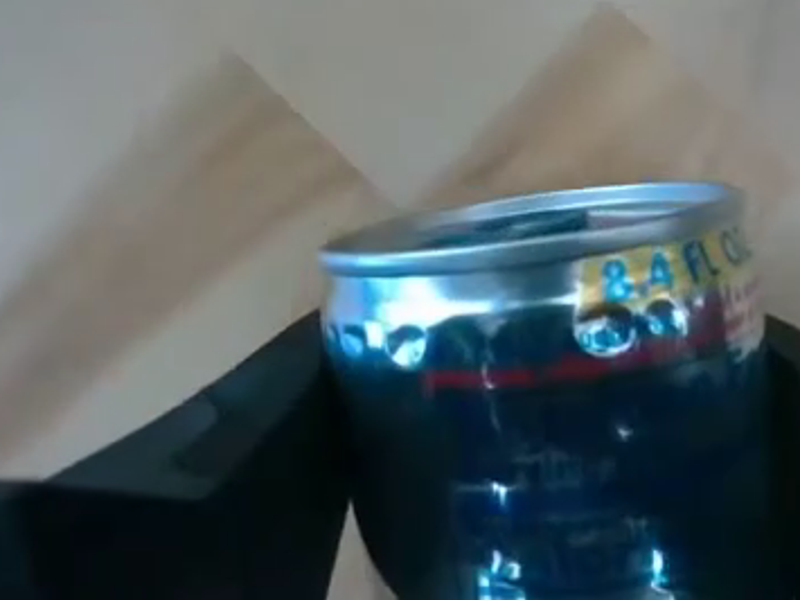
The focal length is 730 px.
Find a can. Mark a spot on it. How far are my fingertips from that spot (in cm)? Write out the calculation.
Where the fingertips would meet: pixel (545, 333), depth ≈ 11.0 cm
Can: pixel (544, 319), depth ≈ 7.2 cm
Forward = object depth - fingertip depth = 7.2 - 11.0 = -3.8 cm
Right of the fingertips ≈ -0.4 cm
Down from the fingertips ≈ -0.8 cm
Total distance = √(forward² + right² + down²) = √((-3.8)² + (-0.4)² + (-0.8)²) = 3.9 cm
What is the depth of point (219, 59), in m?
0.125
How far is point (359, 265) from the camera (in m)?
0.079
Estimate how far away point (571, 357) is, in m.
0.072
